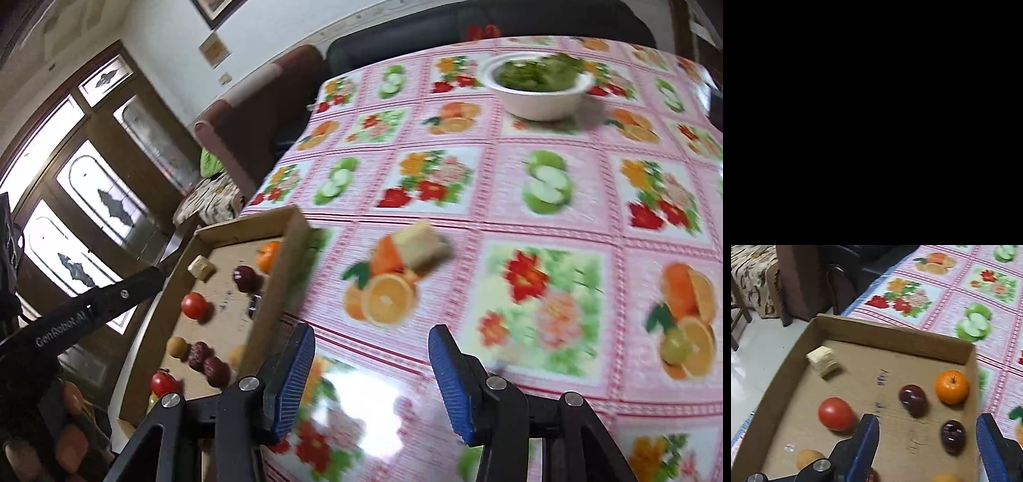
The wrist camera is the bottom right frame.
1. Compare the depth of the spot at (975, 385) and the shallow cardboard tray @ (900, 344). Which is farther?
That would be the shallow cardboard tray @ (900, 344).
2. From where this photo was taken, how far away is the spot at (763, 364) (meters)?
Maybe 1.408 m.
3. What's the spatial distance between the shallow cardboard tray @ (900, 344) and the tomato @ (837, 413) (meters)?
Just about 0.119 m.
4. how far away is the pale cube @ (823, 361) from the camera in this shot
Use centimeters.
26.7 cm.
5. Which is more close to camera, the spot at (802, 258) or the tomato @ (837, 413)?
Closer: the tomato @ (837, 413)
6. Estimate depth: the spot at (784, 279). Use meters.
I'd estimate 1.333 m.
